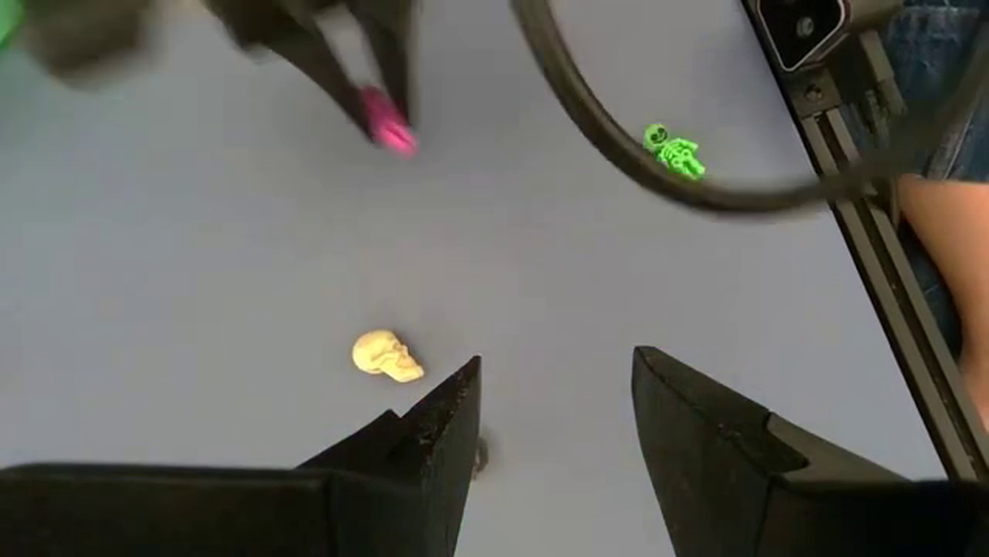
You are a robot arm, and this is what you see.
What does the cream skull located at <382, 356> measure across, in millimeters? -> 18 mm
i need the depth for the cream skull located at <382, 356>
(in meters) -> 0.231 m
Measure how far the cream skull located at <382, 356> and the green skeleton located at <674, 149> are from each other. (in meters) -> 0.169 m
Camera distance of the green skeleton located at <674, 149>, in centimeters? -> 23.9 cm
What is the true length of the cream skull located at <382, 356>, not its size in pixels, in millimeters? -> 30 mm
